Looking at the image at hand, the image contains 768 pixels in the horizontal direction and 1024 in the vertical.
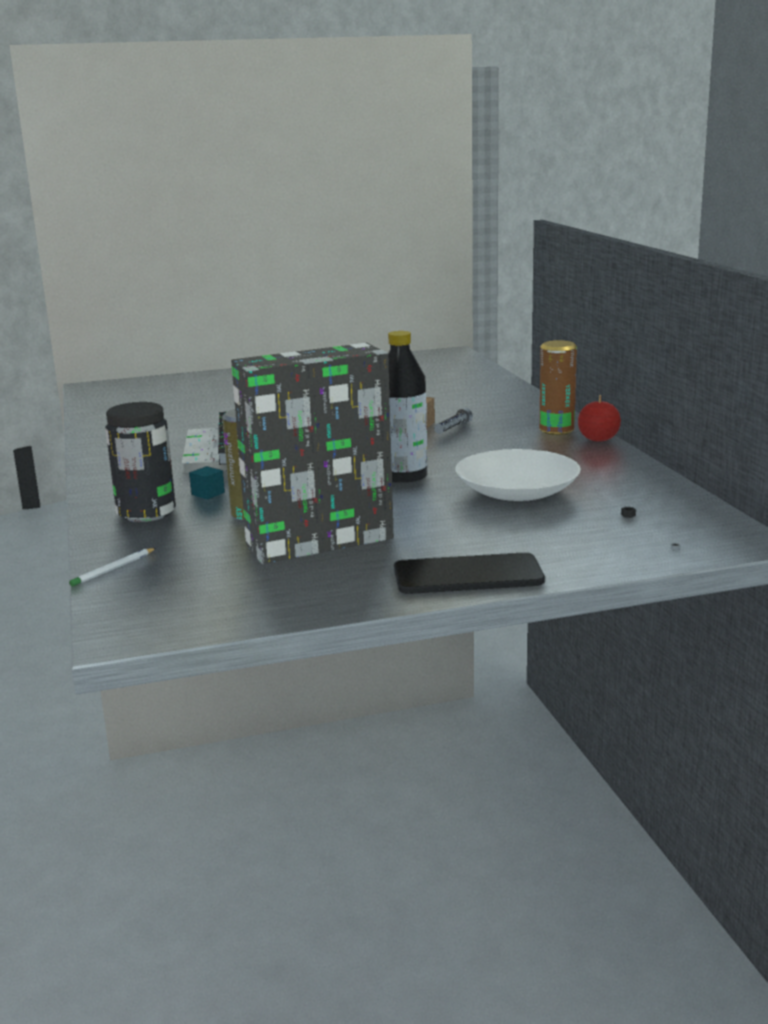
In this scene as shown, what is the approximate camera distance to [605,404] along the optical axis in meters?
1.618

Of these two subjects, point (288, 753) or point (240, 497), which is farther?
point (288, 753)

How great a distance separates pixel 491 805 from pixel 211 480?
1.036 metres

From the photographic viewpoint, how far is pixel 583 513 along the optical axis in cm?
137.0

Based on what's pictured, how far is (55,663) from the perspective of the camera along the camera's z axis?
277.2 centimetres

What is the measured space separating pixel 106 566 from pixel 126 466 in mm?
164

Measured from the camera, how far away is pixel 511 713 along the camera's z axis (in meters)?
2.484

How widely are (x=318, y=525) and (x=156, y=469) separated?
0.240 metres

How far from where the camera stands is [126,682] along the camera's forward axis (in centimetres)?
106.3

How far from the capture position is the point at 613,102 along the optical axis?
4858 mm

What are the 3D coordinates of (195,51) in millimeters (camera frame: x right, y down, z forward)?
(-328, -802, 1940)

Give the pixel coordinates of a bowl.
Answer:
[517, 473]

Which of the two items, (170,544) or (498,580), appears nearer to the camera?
(498,580)

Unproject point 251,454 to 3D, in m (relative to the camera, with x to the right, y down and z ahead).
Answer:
(-0.144, -0.063, 1.215)

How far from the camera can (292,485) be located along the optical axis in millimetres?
1239

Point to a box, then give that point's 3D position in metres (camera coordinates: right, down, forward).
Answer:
(314, 450), at (-0.077, -0.068, 1.236)

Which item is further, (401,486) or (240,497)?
(401,486)

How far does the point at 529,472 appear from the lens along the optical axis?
1495 millimetres

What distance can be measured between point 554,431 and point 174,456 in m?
0.565
